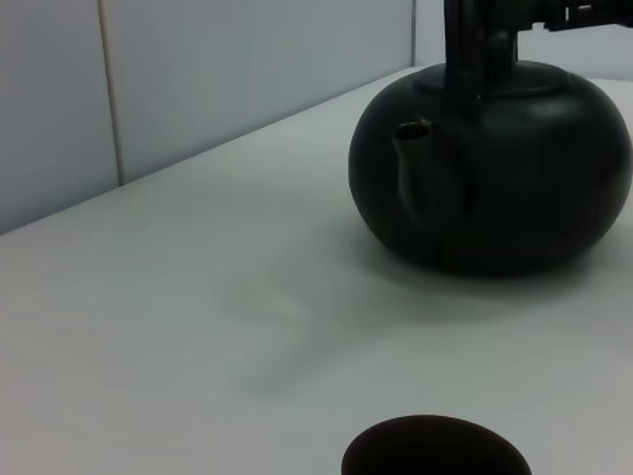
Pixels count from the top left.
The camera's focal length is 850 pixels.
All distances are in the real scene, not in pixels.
**Distance, point (223,224) to point (447,333)? A rough figure will do.**
about 0.17 metres

**For point (13,423) and point (207,305), which is farther from the camera?**
point (207,305)

**Less than 0.16 metres from the camera: is that where point (447,333) is?**
no

**Distance from point (207,305) to point (13,423)? A rough figure will do.**
about 0.11 metres

**camera to point (529,49) longer than camera to point (223,224)?**
yes

**How far is point (466,242) to point (362,301)? A rough figure will do.**
about 0.05 metres

